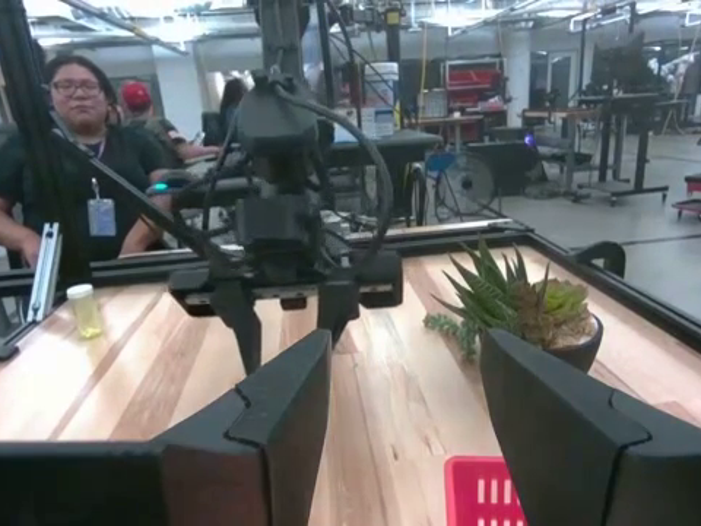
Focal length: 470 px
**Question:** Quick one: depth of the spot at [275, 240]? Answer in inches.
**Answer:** About 13.5 inches.

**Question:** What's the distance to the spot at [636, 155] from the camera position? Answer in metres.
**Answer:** About 4.115 metres.

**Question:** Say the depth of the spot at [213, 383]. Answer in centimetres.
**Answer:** I'd say 46.7 centimetres.

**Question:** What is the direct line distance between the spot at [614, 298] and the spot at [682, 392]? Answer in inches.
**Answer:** I get 7.9 inches.

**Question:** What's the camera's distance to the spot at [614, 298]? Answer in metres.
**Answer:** Its depth is about 0.579 metres.

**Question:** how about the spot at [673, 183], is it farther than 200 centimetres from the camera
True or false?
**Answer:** true

